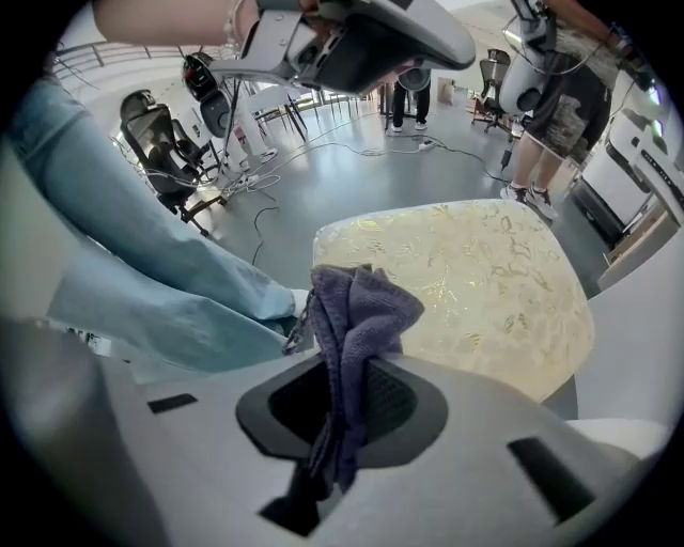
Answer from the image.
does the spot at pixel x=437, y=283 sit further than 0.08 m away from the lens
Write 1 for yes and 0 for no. 1
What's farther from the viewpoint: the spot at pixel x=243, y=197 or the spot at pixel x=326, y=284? spot at pixel x=243, y=197
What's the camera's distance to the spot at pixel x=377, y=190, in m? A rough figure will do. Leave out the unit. 0.89
